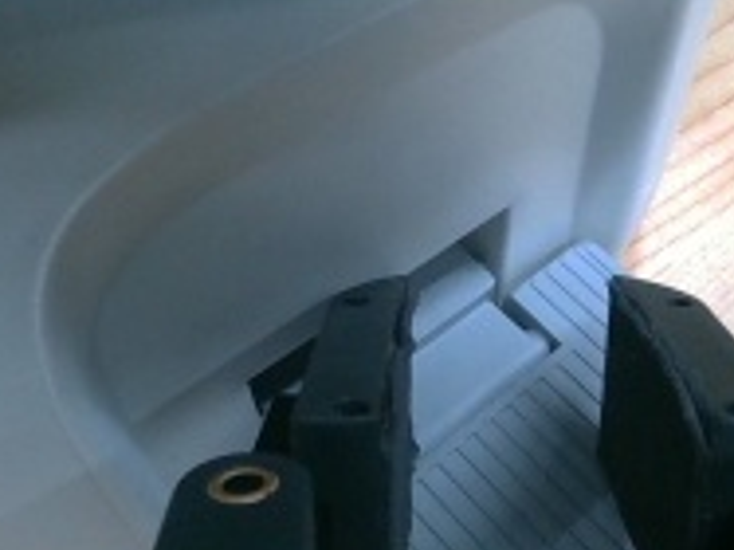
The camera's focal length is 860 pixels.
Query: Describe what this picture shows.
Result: Two dark gripper fingers reach toward a pale plastic object with a curved recess, a rectangular slot and a grooved flat part, with wood grain visible at the right.
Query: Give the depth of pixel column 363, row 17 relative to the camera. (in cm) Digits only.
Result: 6.5
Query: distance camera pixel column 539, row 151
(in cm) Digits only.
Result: 9.3
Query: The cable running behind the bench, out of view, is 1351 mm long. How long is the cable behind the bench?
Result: The cable behind the bench is 1351 mm long.
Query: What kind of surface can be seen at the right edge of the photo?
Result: It looks like a light wooden surface with visible grain.
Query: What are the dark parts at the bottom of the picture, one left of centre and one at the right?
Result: The gripper's fingers
